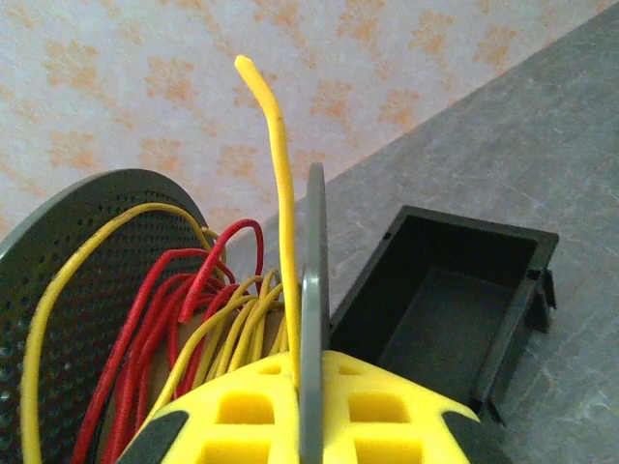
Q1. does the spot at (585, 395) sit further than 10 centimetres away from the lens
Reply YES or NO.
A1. YES

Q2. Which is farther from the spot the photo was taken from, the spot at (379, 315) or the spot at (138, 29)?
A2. The spot at (138, 29)

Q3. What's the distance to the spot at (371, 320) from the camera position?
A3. 31.3 centimetres

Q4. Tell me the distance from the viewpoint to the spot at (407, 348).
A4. 32.5 centimetres

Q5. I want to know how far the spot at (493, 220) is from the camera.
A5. 36.6 centimetres

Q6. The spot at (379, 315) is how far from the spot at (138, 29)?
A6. 36.5 centimetres

